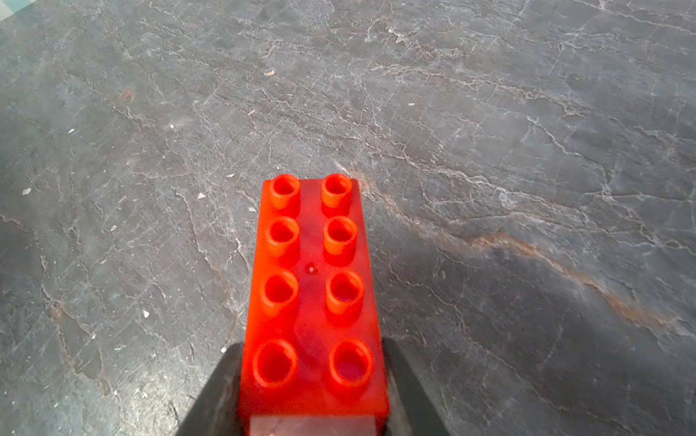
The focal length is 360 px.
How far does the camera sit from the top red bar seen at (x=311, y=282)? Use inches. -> 3.9 in from the camera.
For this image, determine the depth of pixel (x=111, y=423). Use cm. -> Roughly 19.6 cm from the viewpoint.
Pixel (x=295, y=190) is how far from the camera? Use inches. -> It's roughly 4.5 in from the lens.
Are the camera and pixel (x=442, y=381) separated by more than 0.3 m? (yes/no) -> No.
